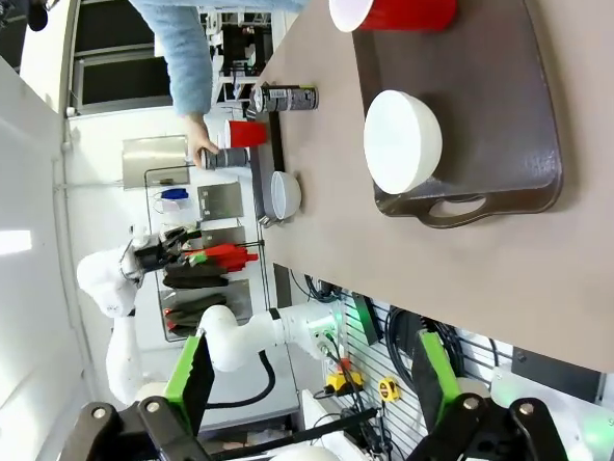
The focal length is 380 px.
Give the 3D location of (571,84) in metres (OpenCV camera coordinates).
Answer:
(0.207, -0.115, 0.228)

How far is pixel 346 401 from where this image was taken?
104.4 centimetres

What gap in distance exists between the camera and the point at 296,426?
451.8 cm

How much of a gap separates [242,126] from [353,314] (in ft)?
2.017

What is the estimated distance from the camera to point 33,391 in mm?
2409

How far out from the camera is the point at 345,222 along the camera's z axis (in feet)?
2.165

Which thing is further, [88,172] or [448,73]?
[88,172]

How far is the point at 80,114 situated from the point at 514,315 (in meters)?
4.889

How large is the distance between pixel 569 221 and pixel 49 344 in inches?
155.35

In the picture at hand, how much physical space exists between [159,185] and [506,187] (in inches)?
173.08

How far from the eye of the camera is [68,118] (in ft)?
12.597

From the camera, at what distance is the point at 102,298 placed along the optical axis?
0.850 metres

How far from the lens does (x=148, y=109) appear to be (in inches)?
164.21

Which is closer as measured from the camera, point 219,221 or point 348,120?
point 348,120

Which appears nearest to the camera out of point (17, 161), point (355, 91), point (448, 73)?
point (448, 73)

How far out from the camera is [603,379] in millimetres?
328

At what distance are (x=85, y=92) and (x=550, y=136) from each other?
5003 mm

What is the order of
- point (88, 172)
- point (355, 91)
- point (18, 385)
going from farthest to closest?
point (88, 172), point (18, 385), point (355, 91)

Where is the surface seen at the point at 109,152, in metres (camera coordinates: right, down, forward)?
(-2.352, -0.946, 4.021)

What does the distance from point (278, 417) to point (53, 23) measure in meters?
5.753

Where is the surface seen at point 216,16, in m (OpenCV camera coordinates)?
(-0.797, -1.903, 2.908)

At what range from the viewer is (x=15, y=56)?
311.4cm

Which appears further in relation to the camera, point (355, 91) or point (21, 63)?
point (21, 63)
